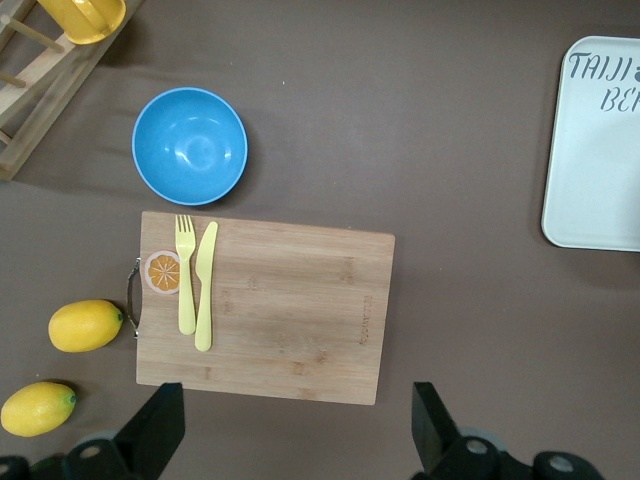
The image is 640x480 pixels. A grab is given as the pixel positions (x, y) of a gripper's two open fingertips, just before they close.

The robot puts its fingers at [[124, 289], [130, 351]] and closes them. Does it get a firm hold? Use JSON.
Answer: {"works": false, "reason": "misses"}

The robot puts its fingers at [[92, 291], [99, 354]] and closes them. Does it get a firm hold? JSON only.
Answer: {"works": true}

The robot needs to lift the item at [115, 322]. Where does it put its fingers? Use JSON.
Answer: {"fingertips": [[71, 293], [108, 351]]}

